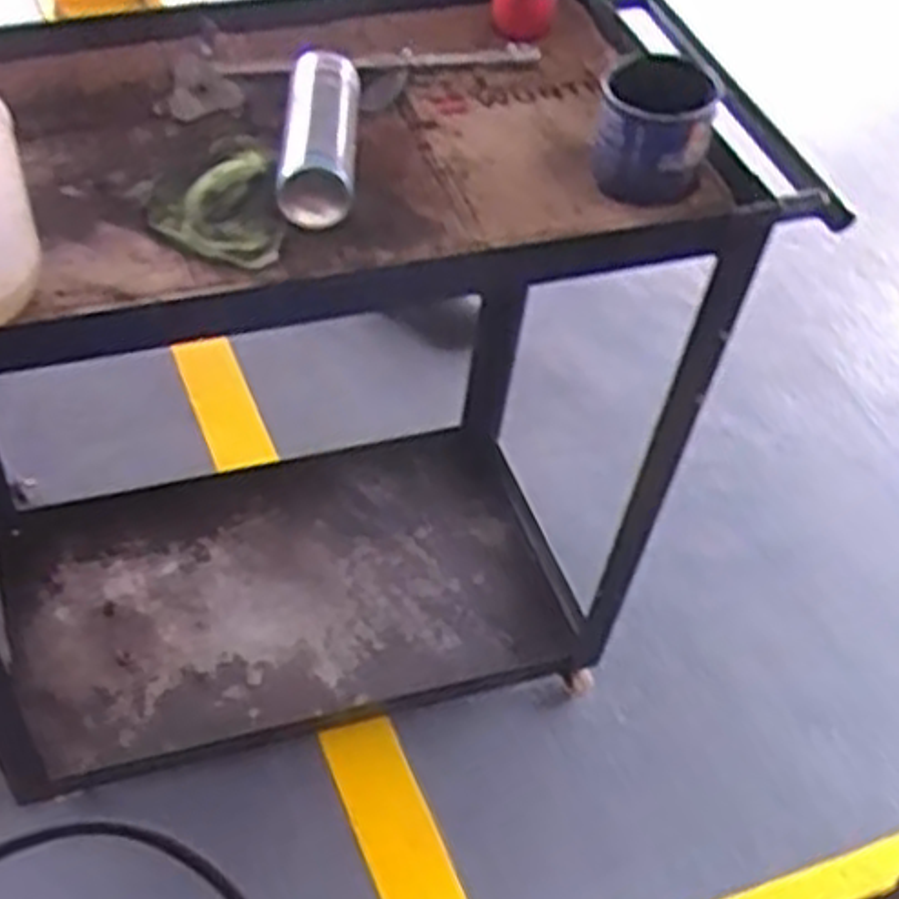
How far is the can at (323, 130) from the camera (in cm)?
104.7
